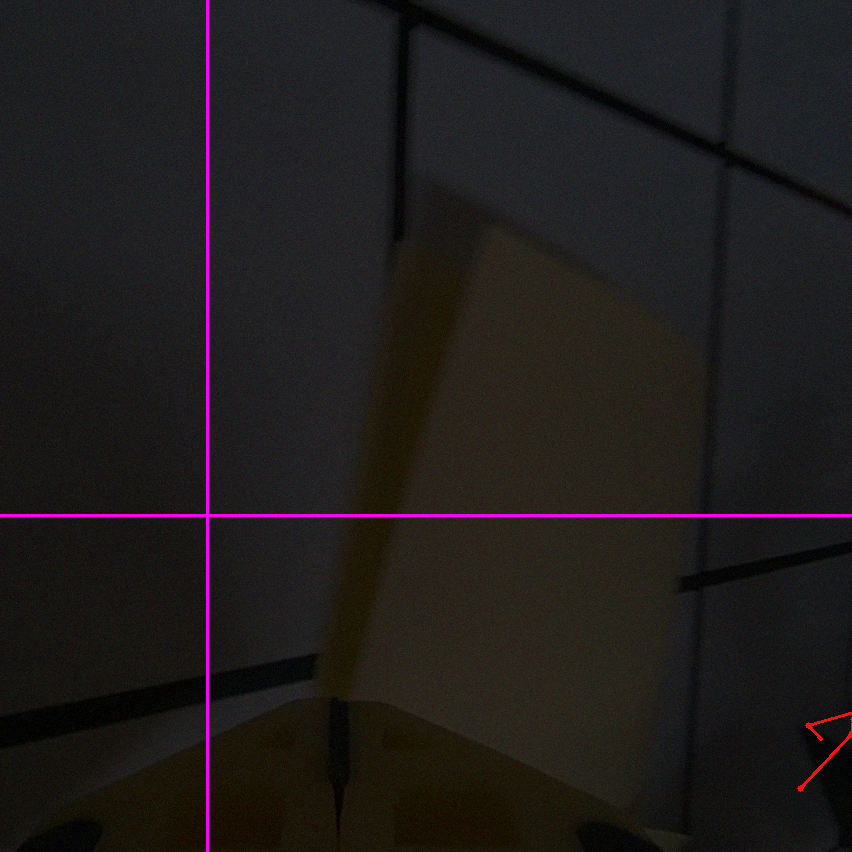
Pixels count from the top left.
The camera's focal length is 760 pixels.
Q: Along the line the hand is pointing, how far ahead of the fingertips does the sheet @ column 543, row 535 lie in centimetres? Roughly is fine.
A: 5 centimetres
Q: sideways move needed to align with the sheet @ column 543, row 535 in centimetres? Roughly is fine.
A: 4 centimetres right
